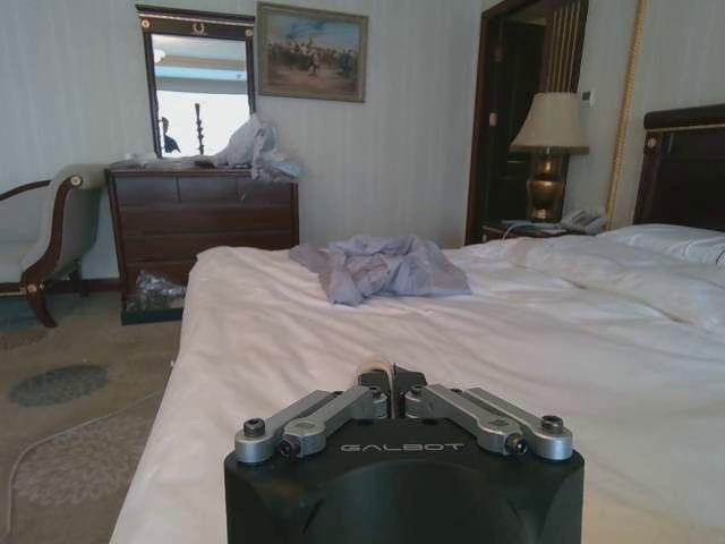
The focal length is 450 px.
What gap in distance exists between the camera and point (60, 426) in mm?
1599

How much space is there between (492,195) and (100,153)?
295.7 cm

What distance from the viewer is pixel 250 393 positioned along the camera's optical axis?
0.62 meters

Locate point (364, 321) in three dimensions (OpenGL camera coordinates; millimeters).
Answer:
(-1, -91, -938)

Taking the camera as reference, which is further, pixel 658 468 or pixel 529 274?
pixel 529 274

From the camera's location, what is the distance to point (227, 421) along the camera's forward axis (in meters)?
0.56

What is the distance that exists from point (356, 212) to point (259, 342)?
2.92 metres

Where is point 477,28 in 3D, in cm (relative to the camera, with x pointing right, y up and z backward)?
(91.1, 200.9, -358.4)

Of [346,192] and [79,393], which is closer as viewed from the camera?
[79,393]

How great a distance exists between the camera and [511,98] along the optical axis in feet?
11.69

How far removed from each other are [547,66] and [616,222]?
1.15 metres

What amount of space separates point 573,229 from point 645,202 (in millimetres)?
346

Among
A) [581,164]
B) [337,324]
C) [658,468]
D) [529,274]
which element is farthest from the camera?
[581,164]

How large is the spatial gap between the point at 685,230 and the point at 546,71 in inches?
58.88

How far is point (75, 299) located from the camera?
3003 millimetres

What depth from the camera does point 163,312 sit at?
2.64 metres

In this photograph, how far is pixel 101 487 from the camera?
1306mm

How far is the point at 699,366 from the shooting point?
76.0 centimetres

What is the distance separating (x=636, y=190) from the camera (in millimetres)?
2304

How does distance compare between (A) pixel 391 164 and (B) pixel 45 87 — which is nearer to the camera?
(B) pixel 45 87

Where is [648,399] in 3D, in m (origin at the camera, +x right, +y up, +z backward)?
(0.421, -0.181, -0.657)

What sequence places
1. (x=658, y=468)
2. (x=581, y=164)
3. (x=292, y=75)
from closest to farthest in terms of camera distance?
(x=658, y=468), (x=581, y=164), (x=292, y=75)

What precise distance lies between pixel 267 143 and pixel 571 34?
1964 mm
